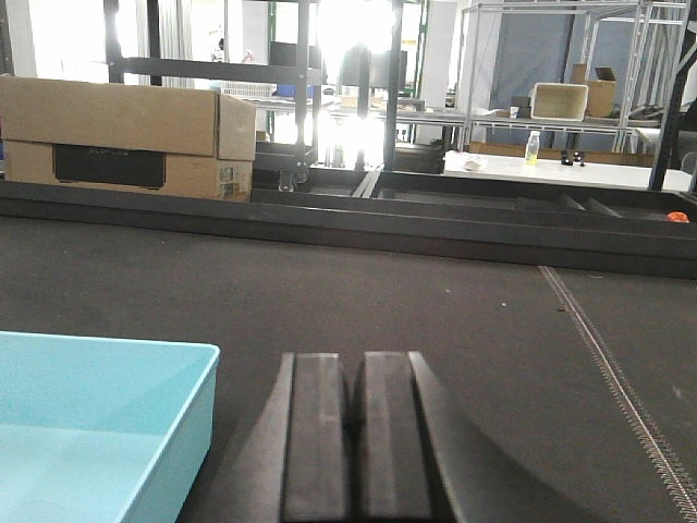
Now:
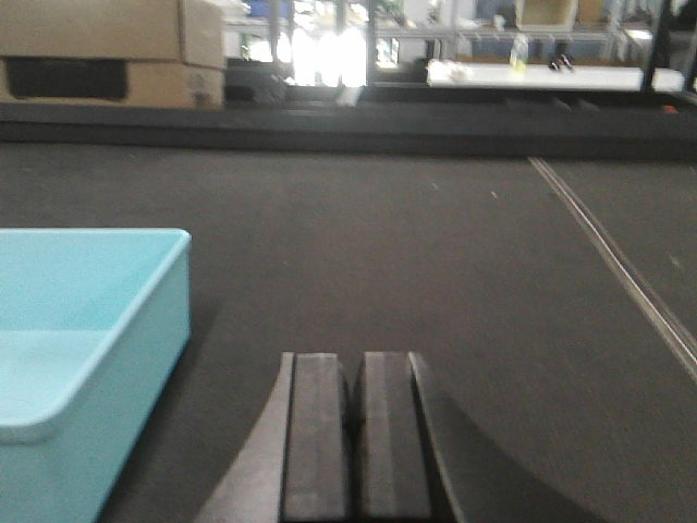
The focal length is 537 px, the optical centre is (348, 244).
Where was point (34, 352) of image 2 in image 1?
[66, 454]
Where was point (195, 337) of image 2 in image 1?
[216, 447]
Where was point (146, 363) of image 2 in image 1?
[175, 483]
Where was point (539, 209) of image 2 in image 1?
[547, 324]
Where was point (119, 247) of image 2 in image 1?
[155, 359]
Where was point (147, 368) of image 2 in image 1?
[175, 487]
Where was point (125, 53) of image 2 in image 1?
[165, 147]
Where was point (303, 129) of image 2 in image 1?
[325, 224]
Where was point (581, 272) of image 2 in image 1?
[586, 399]
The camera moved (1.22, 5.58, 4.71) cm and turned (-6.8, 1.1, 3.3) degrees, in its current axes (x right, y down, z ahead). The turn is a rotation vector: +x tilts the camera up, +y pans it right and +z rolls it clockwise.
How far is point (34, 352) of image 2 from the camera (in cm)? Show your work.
Same point in image 1: (66, 454)
Lens distortion: small
Corrected for the turn = (66, 454) rotated by (6.8, -1.1, -3.3) degrees = (75, 401)
Shift in y = 401 - 352 = 49 px
Pixels from centre = 401 - 244 = 157 px
Depth = (focal length * move down - pixels from centre * move ahead) / shift = (537 * 5.58 - 157 * 4.71) / 49 = (2996.46 - 739.47) / 49 = 2256.99 / 49 = 46.1 cm
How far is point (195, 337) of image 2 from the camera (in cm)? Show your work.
Same point in image 1: (216, 447)
Lens distortion: small
Corrected for the turn = (216, 447) rotated by (6.8, -1.1, -3.3) degrees = (220, 385)
Shift in y = 385 - 337 = 48 px
Pixels from centre = 385 - 244 = 141 px
Depth = (focal length * move down - pixels from centre * move ahead) / shift = (537 * 5.58 - 141 * 4.71) / 48 = (2996.46 - 664.11) / 48 = 2332.35 / 48 = 48.6 cm
